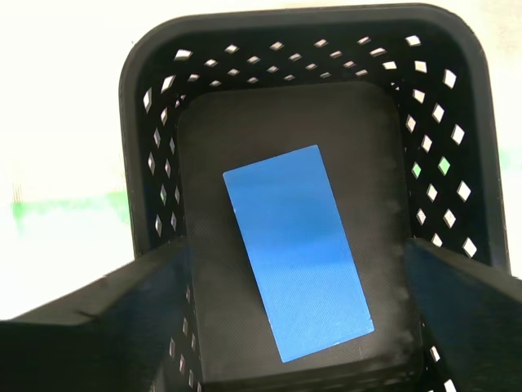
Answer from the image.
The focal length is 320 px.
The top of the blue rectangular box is 0.045 metres above the table.
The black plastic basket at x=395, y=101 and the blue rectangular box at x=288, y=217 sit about 0.100 metres from each other.
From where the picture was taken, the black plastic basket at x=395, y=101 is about 0.175 metres away.
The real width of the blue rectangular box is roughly 0.039 metres.
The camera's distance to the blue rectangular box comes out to 0.128 metres.
